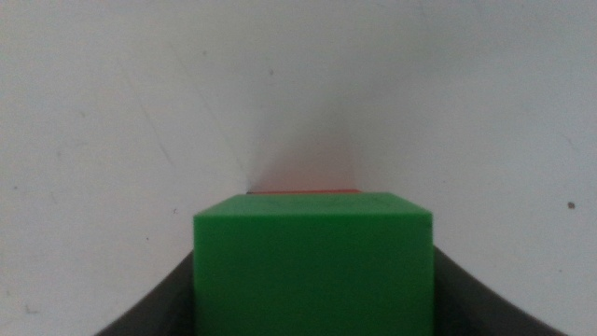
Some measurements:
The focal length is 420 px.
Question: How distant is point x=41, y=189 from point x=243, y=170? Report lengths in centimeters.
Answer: About 8.7 cm.

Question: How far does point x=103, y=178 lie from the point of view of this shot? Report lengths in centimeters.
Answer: About 18.3 cm.

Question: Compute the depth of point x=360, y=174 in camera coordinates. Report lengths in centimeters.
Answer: About 18.6 cm.

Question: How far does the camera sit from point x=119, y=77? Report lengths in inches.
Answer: About 7.2 in.

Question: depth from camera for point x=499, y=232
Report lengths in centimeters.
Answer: About 18.9 cm.

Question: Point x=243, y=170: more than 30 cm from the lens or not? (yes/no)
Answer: No.

